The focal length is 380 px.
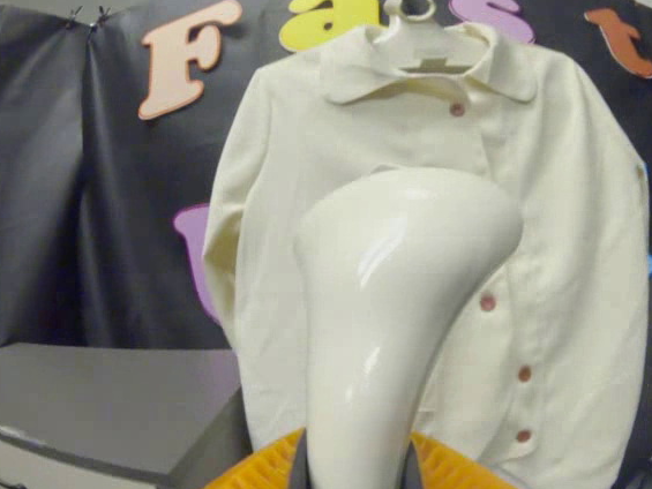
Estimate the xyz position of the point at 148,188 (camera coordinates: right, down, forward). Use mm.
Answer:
(-338, -128, 659)

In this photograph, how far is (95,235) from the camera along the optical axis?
667mm

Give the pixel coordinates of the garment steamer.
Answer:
(380, 335)

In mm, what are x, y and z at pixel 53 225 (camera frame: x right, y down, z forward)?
(-570, -62, 640)

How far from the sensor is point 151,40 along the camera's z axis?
636mm

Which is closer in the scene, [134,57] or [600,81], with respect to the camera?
[600,81]

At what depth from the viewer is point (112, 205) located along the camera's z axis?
66.2 centimetres

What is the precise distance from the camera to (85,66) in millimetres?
667

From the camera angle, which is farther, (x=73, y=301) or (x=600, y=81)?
(x=73, y=301)

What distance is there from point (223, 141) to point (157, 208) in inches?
7.36

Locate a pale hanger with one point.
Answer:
(422, 35)

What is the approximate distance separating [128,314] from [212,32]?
26.26 inches

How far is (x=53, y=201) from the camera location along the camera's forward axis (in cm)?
64.4

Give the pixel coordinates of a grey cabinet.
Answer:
(74, 415)

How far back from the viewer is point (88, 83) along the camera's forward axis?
0.67 meters

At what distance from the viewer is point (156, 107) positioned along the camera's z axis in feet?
2.10

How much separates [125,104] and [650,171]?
1071 mm

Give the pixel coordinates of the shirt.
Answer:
(560,310)

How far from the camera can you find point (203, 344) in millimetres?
685

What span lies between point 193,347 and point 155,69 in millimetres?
647
